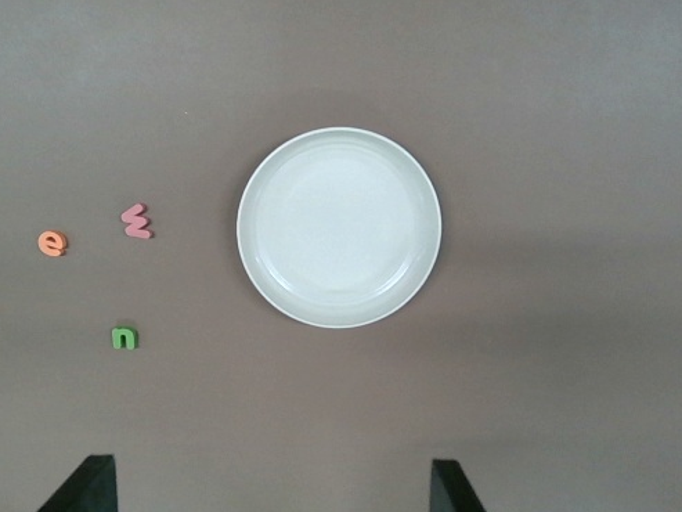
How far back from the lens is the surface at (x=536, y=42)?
20.2 in
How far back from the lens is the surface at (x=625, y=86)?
20.7 in
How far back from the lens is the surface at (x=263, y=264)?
21.2 in
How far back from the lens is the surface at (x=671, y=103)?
20.9 in
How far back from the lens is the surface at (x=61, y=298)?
21.7 in
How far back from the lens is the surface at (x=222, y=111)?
20.2 in
